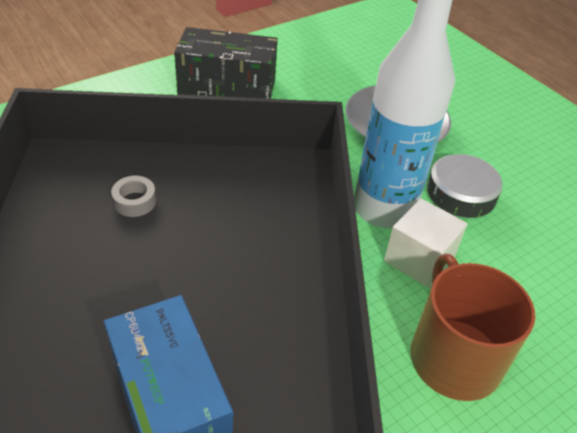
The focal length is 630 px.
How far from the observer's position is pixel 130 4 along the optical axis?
8.336 feet

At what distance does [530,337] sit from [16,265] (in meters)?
0.54

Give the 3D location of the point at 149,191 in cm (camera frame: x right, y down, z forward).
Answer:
(-16.0, -2.9, 72.4)

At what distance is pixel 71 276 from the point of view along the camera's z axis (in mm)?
656

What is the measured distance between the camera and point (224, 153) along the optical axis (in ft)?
2.65

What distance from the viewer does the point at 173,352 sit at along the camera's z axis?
51.1 cm

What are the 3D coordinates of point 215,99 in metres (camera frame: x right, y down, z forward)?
(-0.089, -0.144, 0.768)

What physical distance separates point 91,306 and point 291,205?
0.26 metres

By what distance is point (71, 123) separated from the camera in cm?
79.0

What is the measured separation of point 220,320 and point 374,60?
1.774ft

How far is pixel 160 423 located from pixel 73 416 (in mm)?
126

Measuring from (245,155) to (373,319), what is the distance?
0.28 m

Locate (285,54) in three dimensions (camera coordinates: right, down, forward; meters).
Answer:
(-0.004, -0.255, 0.988)

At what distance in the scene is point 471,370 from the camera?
554 mm

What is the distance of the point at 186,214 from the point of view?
0.73m

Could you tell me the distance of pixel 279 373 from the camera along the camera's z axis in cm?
59.5

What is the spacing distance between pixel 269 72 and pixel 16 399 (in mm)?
508

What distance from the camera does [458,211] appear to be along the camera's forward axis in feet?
2.46
